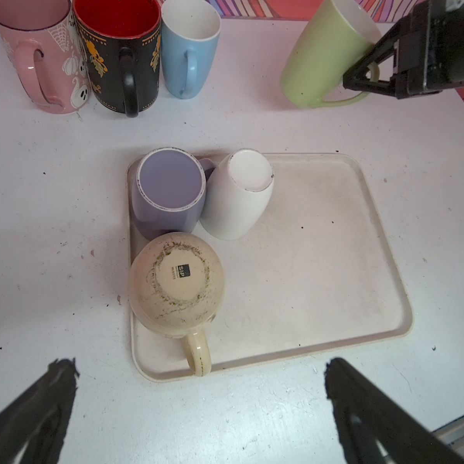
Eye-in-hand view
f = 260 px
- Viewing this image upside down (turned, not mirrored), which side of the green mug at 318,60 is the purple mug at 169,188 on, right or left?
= right
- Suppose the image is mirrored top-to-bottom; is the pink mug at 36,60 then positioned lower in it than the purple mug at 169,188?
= yes
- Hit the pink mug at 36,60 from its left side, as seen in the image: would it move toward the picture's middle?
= yes
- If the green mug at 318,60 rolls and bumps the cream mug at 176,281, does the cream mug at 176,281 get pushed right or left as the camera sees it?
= left
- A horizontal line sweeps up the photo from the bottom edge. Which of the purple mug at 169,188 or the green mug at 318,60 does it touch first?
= the purple mug
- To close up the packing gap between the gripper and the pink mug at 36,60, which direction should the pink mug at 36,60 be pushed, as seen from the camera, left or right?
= right
